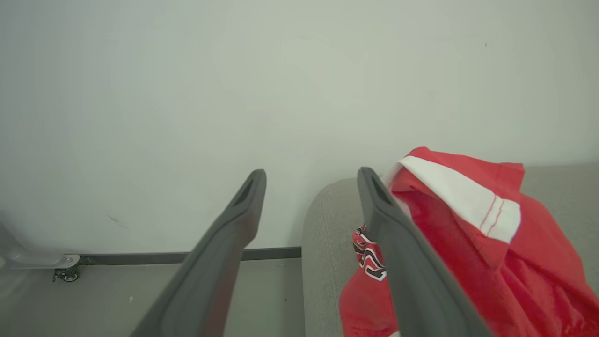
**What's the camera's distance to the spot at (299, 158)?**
0.519 meters

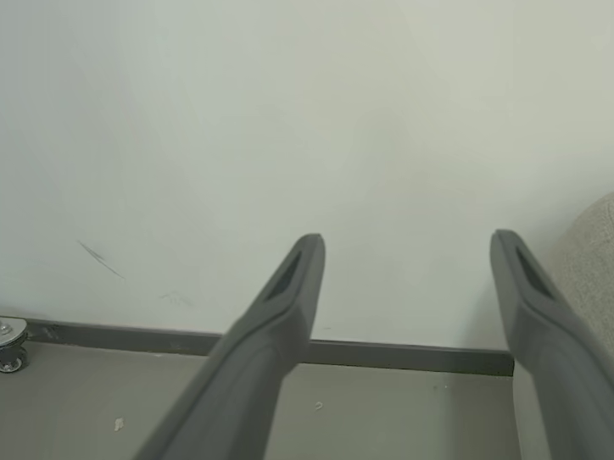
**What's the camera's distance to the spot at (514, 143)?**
0.336 meters

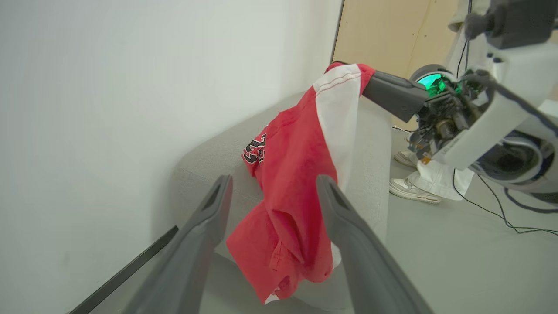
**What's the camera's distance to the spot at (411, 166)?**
1.250 meters

